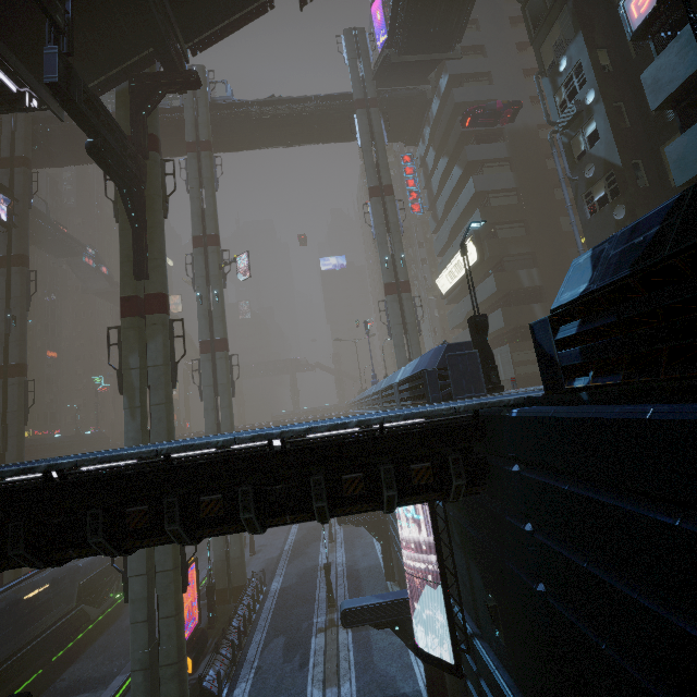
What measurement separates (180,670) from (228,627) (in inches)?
331

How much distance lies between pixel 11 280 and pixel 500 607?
125 ft

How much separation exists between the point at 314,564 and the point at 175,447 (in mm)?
28745

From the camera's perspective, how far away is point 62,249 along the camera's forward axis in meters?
51.8

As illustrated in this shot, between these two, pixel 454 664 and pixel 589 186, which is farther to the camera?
pixel 589 186

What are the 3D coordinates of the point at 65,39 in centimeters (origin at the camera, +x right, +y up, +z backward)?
(-1035, 1130, -1276)

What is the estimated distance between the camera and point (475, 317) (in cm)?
1317

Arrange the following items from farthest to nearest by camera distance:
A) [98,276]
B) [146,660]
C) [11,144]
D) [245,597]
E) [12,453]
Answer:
1. [98,276]
2. [11,144]
3. [12,453]
4. [245,597]
5. [146,660]

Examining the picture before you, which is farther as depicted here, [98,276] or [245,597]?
[98,276]

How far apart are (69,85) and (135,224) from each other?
5.62 m

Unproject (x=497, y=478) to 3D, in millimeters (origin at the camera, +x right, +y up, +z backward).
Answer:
(2814, -2464, -6598)

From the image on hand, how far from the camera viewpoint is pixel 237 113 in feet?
110

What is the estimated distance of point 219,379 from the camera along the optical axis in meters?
27.2

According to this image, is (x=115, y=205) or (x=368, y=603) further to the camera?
(x=115, y=205)

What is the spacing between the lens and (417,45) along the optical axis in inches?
1027

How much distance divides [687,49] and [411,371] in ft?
45.2

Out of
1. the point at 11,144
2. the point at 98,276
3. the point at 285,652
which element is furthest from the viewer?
the point at 98,276

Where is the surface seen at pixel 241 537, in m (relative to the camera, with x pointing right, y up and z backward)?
(-7.81, -13.76, -25.38)

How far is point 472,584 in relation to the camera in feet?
30.9

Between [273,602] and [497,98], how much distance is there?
1781 inches

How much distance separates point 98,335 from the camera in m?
72.2

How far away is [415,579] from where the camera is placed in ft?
55.1

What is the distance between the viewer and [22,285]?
27.9 m
